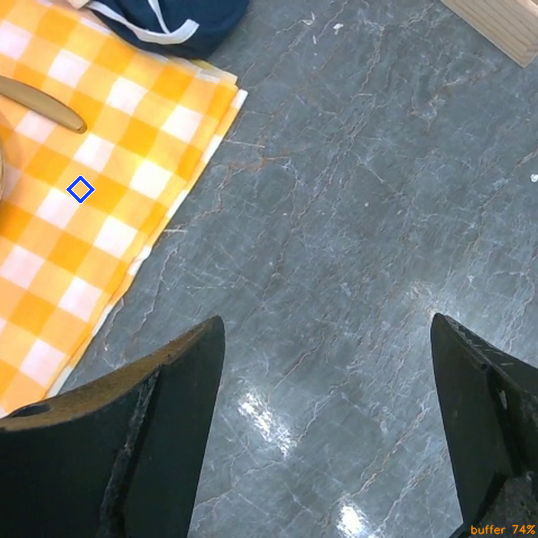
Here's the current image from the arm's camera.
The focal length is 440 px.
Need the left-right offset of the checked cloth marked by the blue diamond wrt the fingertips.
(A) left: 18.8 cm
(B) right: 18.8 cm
(A)
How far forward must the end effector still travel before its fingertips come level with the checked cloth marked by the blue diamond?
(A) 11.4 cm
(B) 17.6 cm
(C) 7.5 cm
(B)
